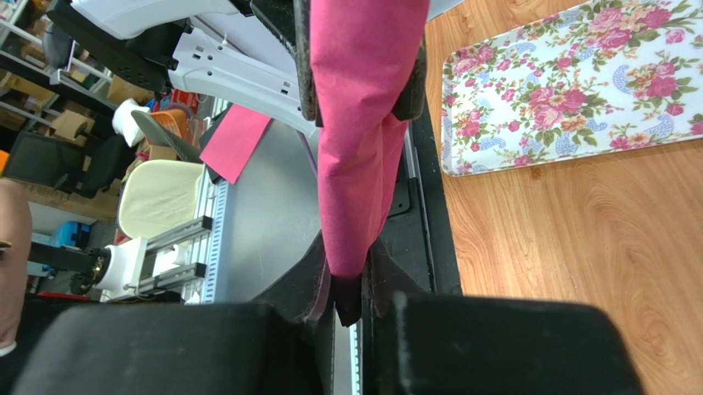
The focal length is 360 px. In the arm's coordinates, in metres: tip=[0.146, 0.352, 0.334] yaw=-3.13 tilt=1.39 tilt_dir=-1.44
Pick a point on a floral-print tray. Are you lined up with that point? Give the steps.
Floral-print tray: at (577, 86)
Where the gripper would land if lowered straight down: (514, 322)
Offset right in the picture ≈ 0.131 m
Offset up in the picture ≈ 0.260 m
Picture right, in the arm's axes = (cos(yaw), sin(yaw)) = (cos(-3.13), sin(-3.13)) = (-1.000, -0.012)
Picture up, in the arm's axes = (-sin(yaw), cos(yaw)) = (0.012, -1.000)
Move = offset right * picture right + offset up * picture up = 0.131 * (-1.000, -0.012) + 0.260 * (0.012, -1.000) = (-0.128, -0.262) m
Goal = tip + move = (0.146, 0.352) + (-0.128, -0.262) = (0.018, 0.090) m
Length of the move = sqrt((-0.128)^2 + (-0.262)^2) = 0.292 m
Lined up (within 0.02 m)? 0.292 >= 0.02, so no
